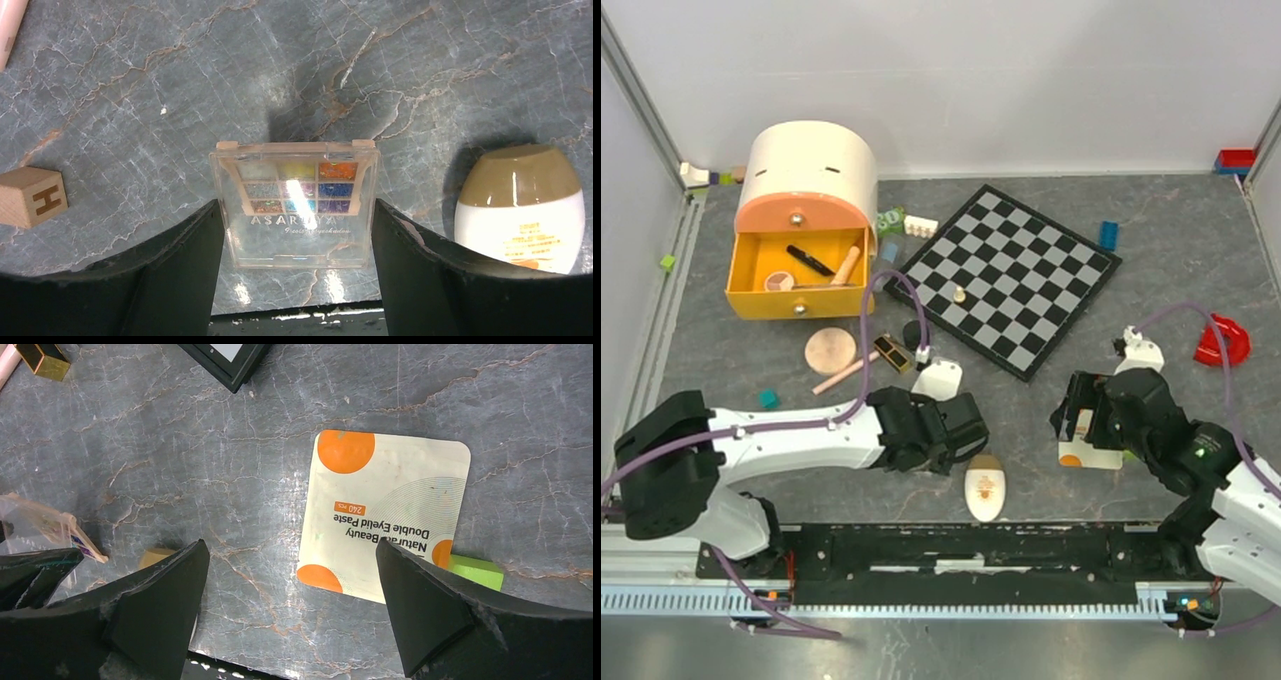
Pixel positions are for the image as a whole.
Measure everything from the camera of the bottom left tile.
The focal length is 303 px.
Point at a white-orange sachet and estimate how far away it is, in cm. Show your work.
Position in the image: (388, 526)
Edges: (305, 507), (456, 527)
Size in pixels = sqrt((456 - 305)^2 + (527 - 507)^2) = 152 px
Physical size: about 9.9 cm
Distance from the camera = focal length * physical size / size in pixels = 303 * 9.9 / 152 = 19.7 cm
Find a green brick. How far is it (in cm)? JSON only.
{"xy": [475, 572], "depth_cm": 16.6}
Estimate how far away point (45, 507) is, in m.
0.259
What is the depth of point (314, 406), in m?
0.211
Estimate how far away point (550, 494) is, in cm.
17.1
